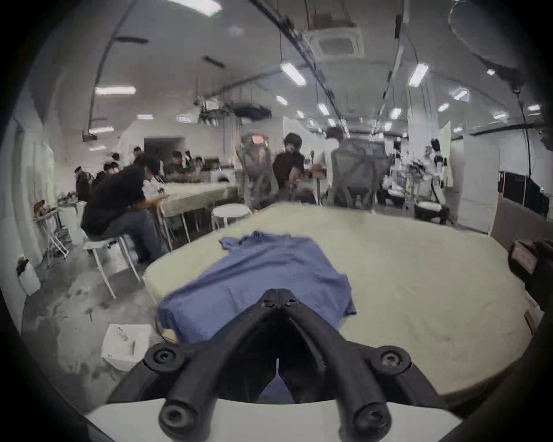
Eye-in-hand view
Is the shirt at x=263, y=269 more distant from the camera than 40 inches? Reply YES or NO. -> NO
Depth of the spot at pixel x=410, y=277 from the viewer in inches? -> 16.1 inches
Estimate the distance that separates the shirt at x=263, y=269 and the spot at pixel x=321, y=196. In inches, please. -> 47.5 inches
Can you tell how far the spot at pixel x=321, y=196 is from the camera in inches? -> 61.3 inches
